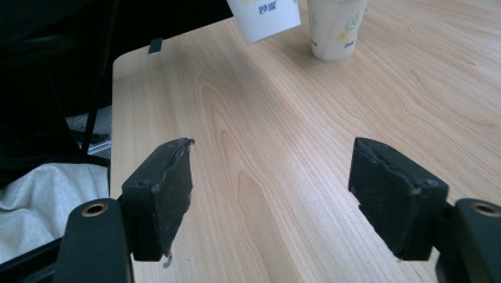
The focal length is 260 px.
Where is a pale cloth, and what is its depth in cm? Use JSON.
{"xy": [40, 197], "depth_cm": 25.9}
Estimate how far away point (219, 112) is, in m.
0.30
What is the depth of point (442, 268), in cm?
6.6
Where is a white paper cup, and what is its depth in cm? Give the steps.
Position in the image: (334, 14)
Endpoints: (310, 30), (357, 30)
Size in pixels = 357 − 310 = 47 px
True size ≈ 5.4 cm
Distance = focal length × true size ÷ size in pixels = 260 × 5.4 ÷ 47 = 29.9 cm
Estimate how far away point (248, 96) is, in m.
0.31
